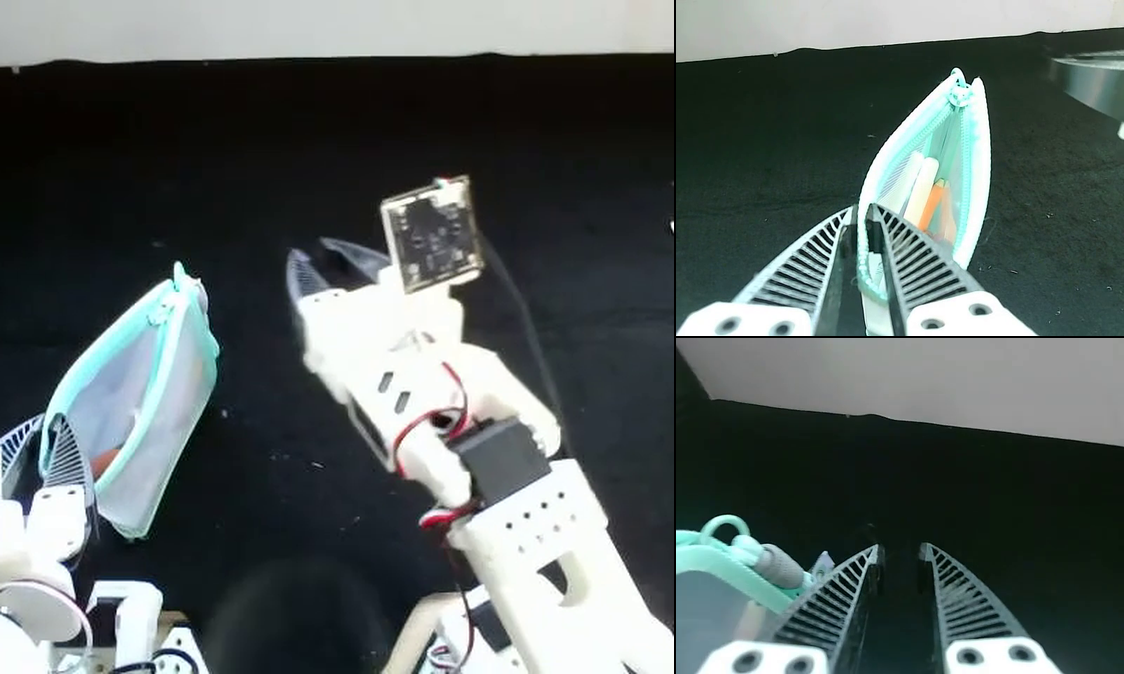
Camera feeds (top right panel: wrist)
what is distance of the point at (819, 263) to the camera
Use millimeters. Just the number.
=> 98
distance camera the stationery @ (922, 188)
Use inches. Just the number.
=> 6.4
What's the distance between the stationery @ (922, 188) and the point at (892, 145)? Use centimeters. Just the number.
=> 3.2
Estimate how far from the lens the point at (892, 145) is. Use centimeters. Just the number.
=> 14.4
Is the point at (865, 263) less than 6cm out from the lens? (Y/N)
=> N
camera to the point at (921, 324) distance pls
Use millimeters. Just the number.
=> 73
